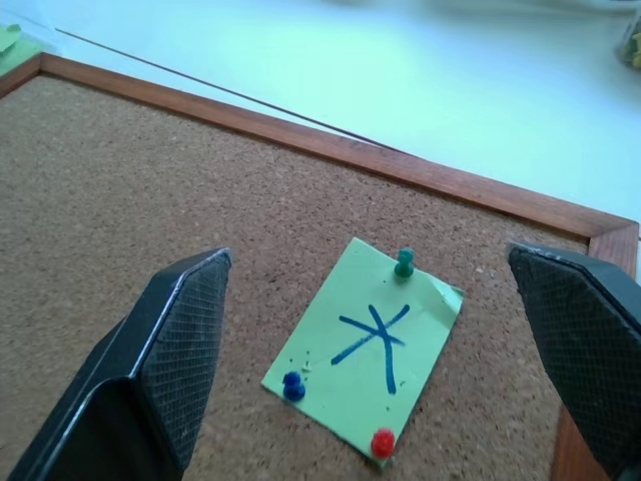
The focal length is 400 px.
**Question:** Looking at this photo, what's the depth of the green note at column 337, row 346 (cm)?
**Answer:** 15.1 cm

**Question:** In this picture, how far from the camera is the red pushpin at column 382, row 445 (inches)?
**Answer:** 5.0 in

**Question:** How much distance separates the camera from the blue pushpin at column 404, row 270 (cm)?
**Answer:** 16.3 cm

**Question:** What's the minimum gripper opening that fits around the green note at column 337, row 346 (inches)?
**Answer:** 2.0 in

